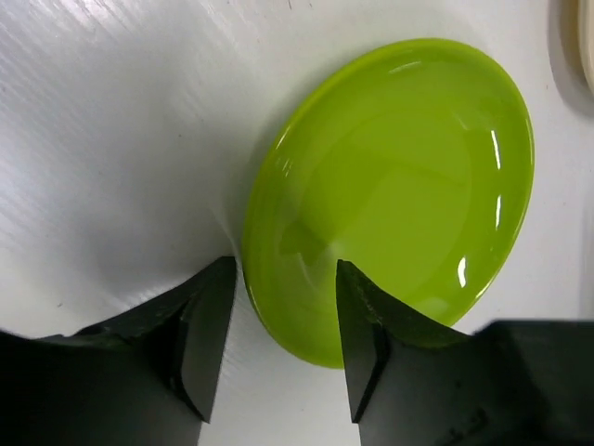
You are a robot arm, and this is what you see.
sensor-to-spot at pixel [558, 61] distance: 18.3 centimeters
the spot at pixel [232, 426] depth from viewpoint: 18.6 centimeters
sensor-to-spot at pixel [296, 24] distance: 12.7 centimeters
